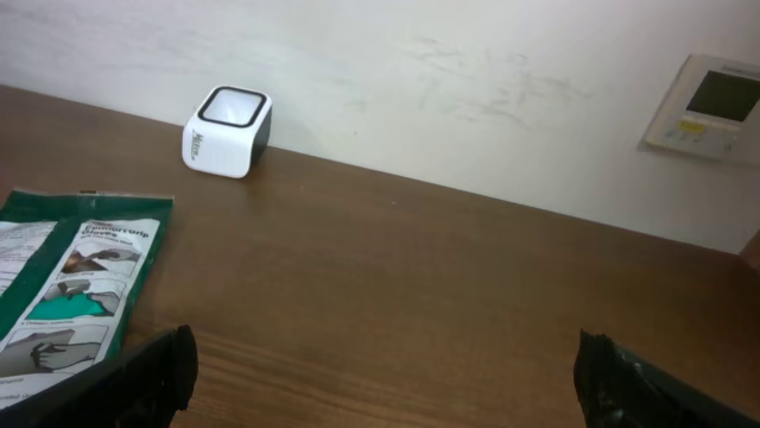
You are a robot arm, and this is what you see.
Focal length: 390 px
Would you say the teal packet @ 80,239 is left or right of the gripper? left
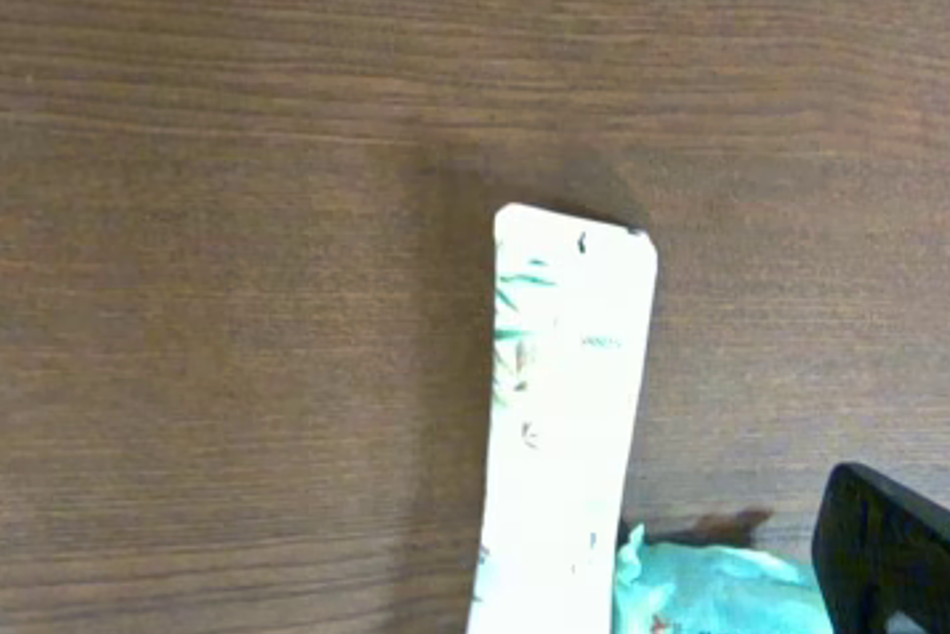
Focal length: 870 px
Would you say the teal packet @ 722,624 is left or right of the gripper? right
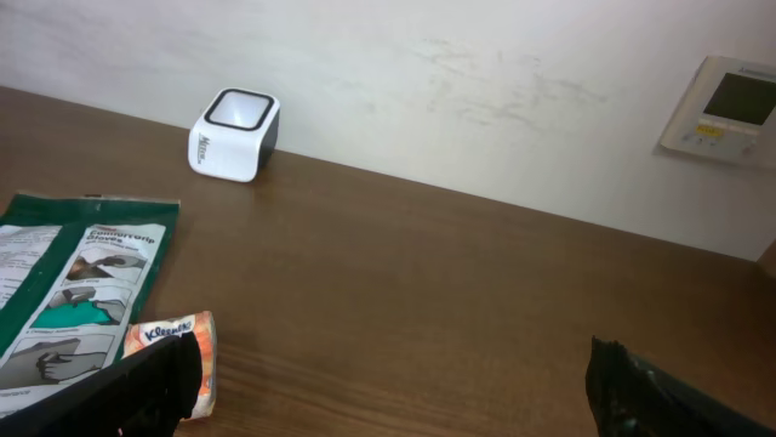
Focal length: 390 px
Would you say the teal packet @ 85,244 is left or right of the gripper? left
